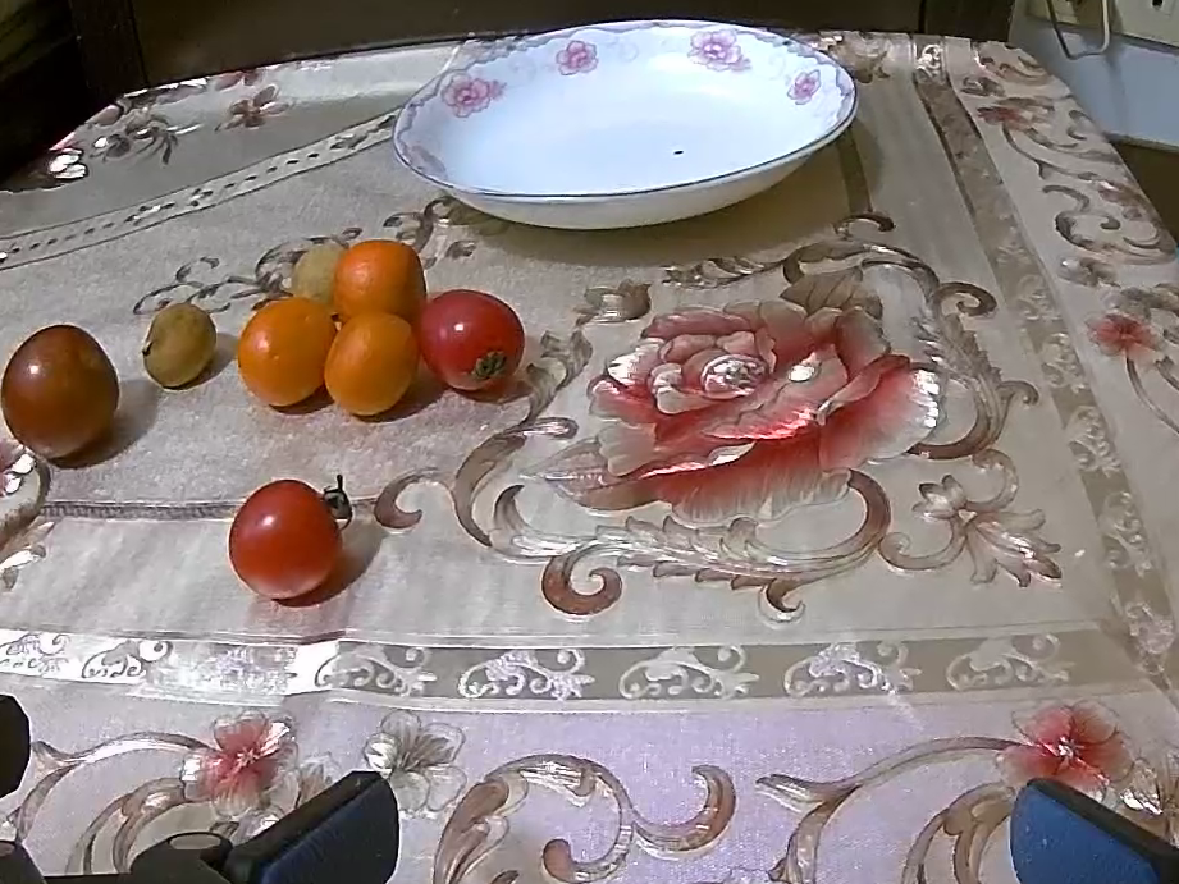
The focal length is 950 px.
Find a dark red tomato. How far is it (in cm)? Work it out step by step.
Location: (470, 335)
Endpoints: (446, 384), (491, 295)
Size in pixels = √((491 − 446)² + (384 − 295)²) = 100 px
Actual size ≈ 2.9 cm
Distance from the camera = focal length × actual size / size in pixels = 950 × 2.9 / 100 = 27.6 cm
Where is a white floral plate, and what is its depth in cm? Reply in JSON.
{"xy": [613, 122], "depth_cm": 37.3}
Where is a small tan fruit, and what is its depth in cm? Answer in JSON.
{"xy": [179, 347], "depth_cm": 26.8}
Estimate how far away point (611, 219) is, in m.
0.295
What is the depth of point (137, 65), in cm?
43.0
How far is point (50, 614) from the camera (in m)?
0.214
